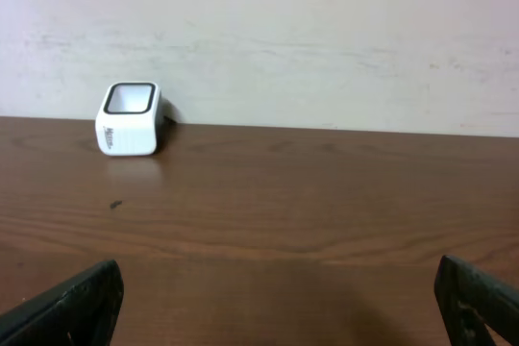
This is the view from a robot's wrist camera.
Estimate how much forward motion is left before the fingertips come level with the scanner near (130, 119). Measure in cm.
Roughly 38.1 cm ahead of the tips.
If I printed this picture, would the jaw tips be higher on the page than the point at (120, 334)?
Yes.
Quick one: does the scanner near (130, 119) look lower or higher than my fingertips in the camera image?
The scanner near (130, 119) is higher in the camera image.
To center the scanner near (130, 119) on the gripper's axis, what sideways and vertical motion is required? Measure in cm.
The gripper should go 21.6 cm left and 5.1 cm down.
